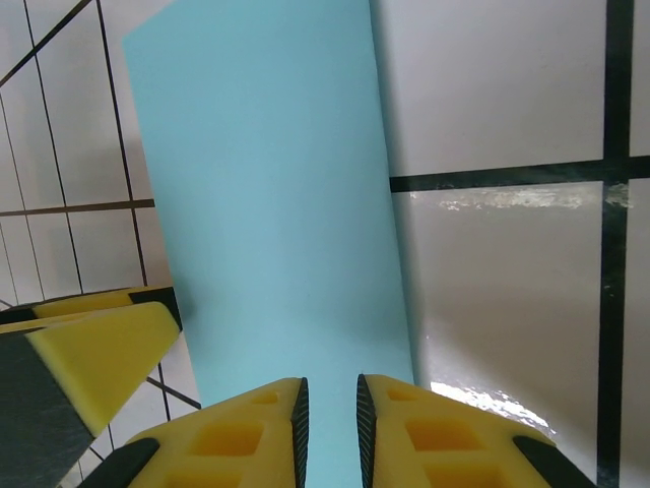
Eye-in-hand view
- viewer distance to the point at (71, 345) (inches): 4.5
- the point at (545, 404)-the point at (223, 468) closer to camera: point at (223, 468)
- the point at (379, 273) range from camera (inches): 4.4
